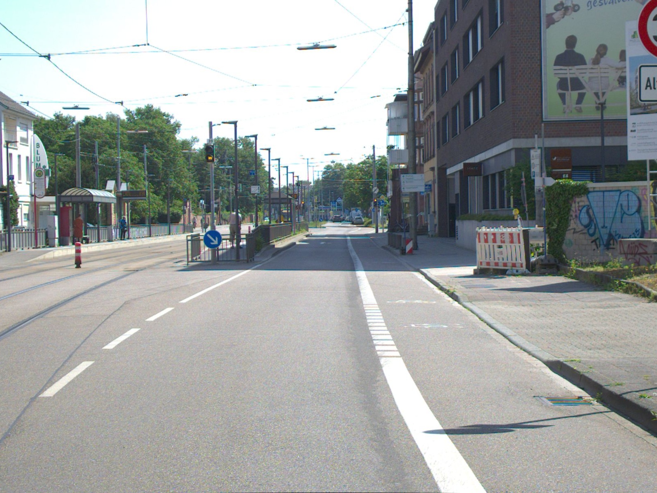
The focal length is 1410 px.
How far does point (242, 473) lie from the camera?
854cm

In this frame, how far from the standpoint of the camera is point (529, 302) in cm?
2446

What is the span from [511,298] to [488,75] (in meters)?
38.8

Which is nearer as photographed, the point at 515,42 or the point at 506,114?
the point at 515,42

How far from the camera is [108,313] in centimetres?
2245

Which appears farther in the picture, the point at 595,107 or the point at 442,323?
the point at 595,107

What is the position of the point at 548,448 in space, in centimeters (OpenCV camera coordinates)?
(151, 137, 964)

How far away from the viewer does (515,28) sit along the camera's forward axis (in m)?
52.1

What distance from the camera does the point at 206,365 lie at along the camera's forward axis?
48.5ft

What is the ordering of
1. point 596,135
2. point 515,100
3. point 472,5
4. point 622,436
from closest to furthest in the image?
point 622,436
point 596,135
point 515,100
point 472,5

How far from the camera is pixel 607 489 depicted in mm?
8206

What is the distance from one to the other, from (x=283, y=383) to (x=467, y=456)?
13.7 feet

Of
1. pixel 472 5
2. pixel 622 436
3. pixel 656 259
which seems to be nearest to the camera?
pixel 622 436

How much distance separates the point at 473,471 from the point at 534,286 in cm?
2044

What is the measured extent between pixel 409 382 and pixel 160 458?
4.74 m

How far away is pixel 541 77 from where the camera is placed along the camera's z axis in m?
49.9

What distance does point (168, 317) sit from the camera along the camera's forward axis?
70.9 feet

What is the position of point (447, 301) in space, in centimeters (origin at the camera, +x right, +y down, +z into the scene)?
(217, 100, 2561)

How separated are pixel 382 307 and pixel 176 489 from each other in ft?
53.0

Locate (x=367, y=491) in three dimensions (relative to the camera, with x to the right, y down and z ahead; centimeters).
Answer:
(22, 139, 804)

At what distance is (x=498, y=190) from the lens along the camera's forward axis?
202 ft

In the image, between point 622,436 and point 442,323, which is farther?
point 442,323

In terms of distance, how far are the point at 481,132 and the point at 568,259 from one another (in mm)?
33199
